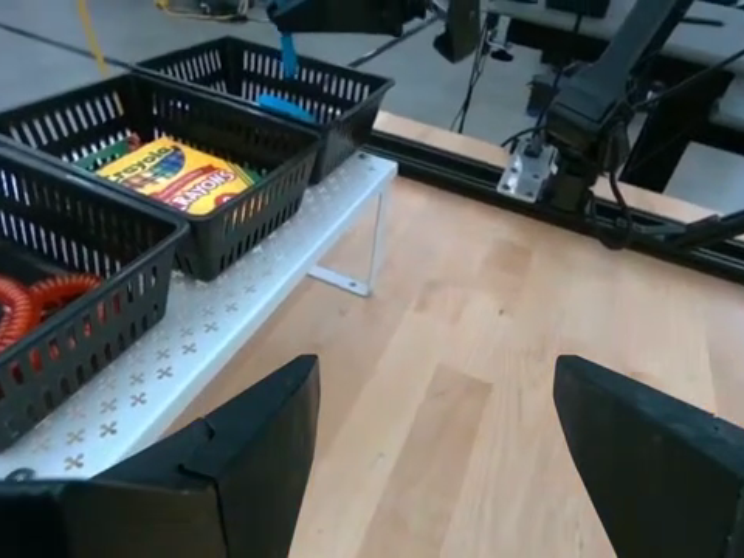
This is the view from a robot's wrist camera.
Which direction must the yellow crayon box at (x=166, y=171) be moved, horizontally, to be centred in the photograph?
Right.
would the gripper's fingertips end up beyond the yellow crayon box at (x=166, y=171) after going 40 centimetres forward?
Yep.
